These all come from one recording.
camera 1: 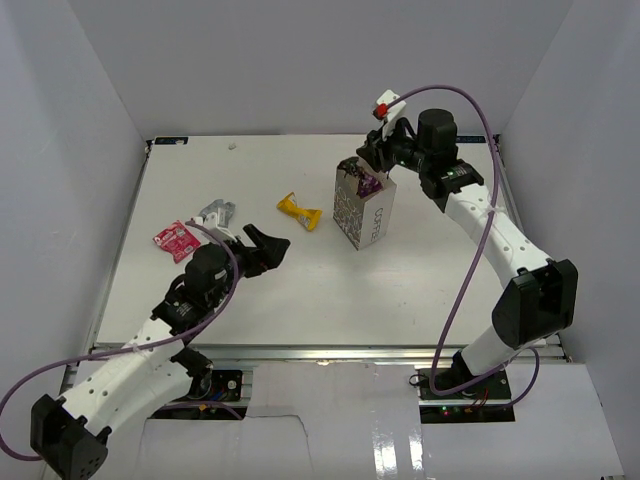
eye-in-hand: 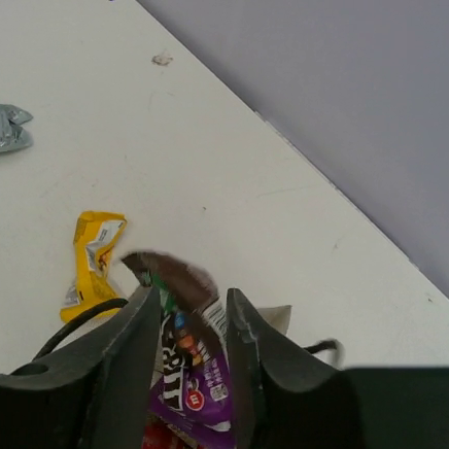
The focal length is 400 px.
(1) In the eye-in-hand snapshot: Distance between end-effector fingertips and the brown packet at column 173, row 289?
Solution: 0.081 m
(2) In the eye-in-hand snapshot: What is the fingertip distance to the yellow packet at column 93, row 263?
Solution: 0.296 m
